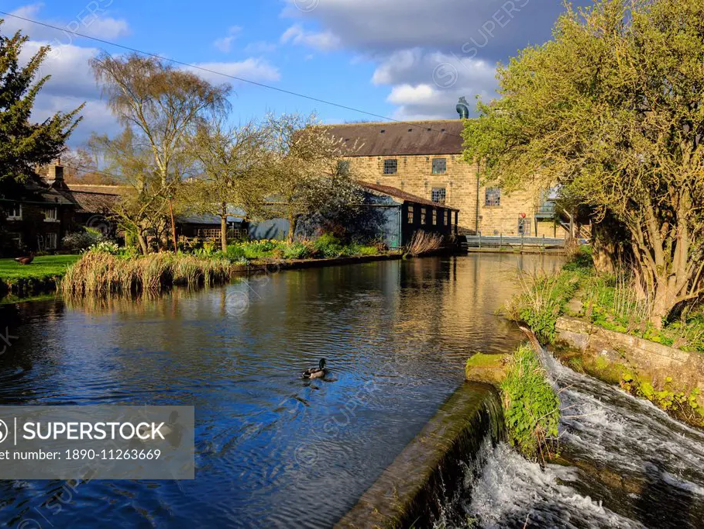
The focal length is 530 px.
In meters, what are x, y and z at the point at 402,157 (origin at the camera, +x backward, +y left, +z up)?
(-54.83, -5.27, 11.14)

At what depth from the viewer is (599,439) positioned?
7.08 meters

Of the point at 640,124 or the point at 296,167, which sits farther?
the point at 296,167

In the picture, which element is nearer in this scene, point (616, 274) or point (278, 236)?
point (616, 274)

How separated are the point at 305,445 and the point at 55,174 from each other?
38.7 meters

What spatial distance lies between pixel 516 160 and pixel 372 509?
1651cm

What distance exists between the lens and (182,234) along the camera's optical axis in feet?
127

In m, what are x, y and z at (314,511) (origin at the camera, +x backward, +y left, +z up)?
(-4.79, 0.34, -2.24)

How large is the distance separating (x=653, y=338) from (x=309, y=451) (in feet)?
21.7

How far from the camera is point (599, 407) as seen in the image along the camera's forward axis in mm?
8047

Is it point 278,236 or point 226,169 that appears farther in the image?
point 278,236

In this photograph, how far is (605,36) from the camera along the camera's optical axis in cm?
1133

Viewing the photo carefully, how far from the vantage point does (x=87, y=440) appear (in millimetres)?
6190

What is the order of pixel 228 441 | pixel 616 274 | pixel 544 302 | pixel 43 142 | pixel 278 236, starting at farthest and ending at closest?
pixel 278 236 → pixel 43 142 → pixel 616 274 → pixel 544 302 → pixel 228 441

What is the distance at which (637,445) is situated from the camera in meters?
6.93

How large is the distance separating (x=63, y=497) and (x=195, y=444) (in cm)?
142

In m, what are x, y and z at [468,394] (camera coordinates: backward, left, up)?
(-7.40, -1.64, -1.84)

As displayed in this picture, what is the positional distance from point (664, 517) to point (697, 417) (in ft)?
10.0

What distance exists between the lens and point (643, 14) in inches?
418

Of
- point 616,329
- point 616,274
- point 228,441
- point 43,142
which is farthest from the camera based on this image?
point 43,142

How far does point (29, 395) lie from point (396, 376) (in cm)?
545

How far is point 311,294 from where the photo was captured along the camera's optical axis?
708 inches

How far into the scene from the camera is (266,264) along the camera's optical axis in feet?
84.8
